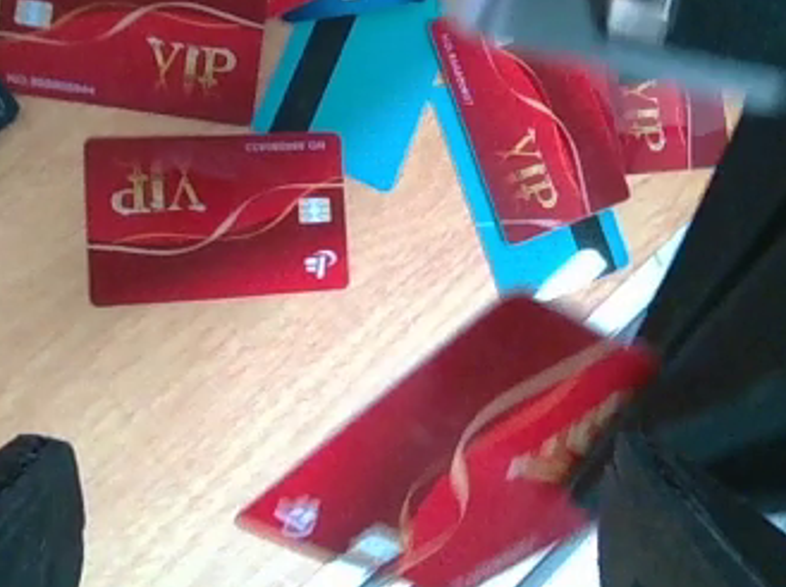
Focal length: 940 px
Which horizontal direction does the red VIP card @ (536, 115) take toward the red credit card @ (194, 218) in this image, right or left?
left
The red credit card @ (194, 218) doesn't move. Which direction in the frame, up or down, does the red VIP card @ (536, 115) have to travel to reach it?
down
